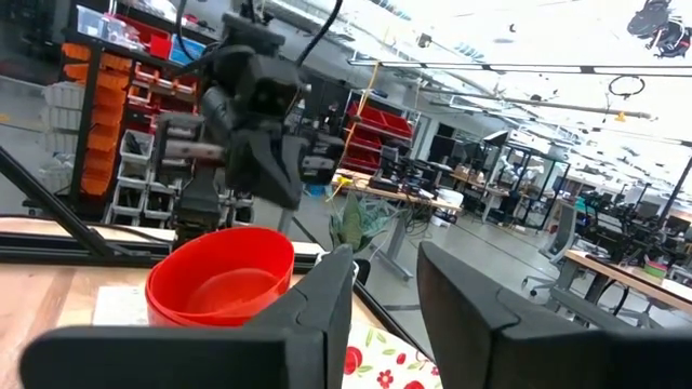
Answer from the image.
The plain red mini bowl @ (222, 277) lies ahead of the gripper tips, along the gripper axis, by 7.9 in.
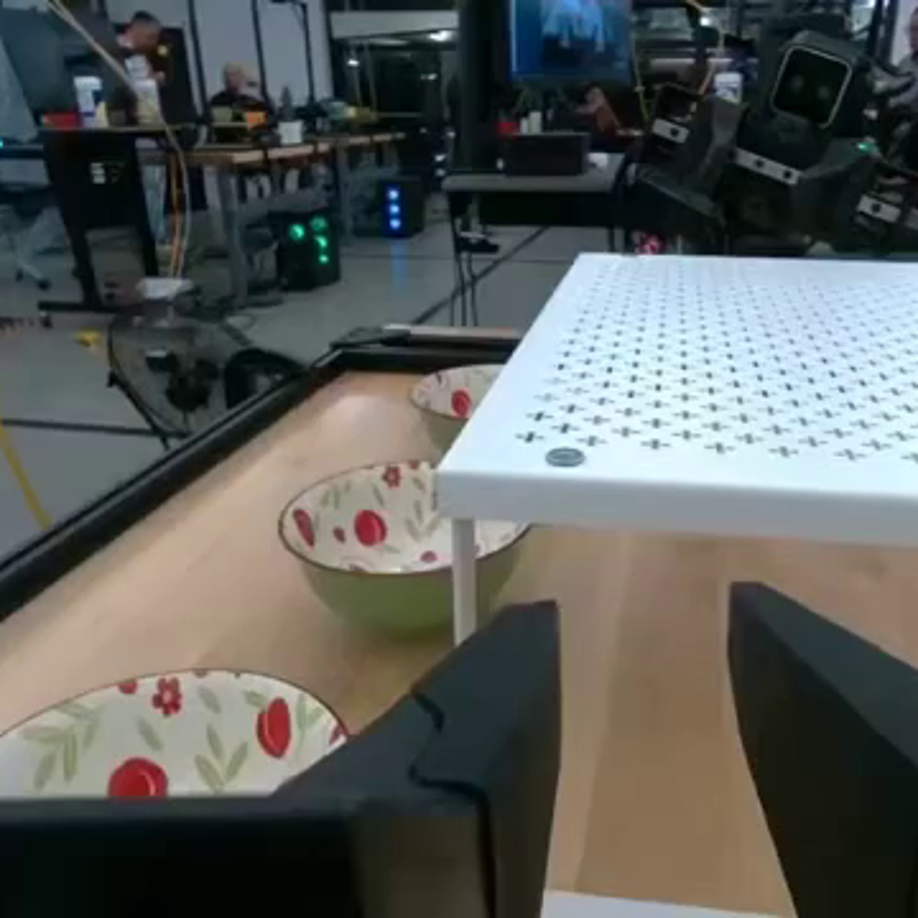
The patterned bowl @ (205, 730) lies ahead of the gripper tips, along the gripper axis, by 5.3 in.
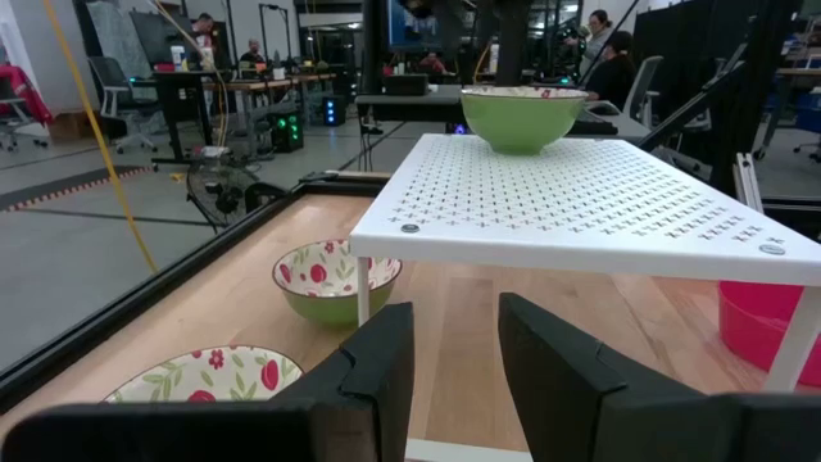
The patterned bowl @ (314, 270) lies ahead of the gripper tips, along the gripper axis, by 11.7 in.
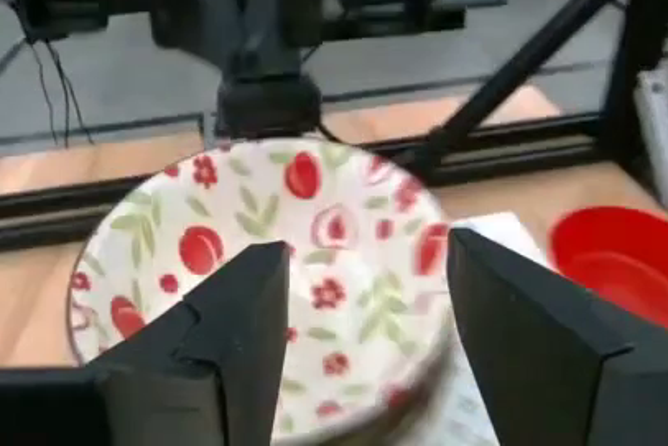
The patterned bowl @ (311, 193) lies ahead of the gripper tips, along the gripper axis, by 3.2 in.
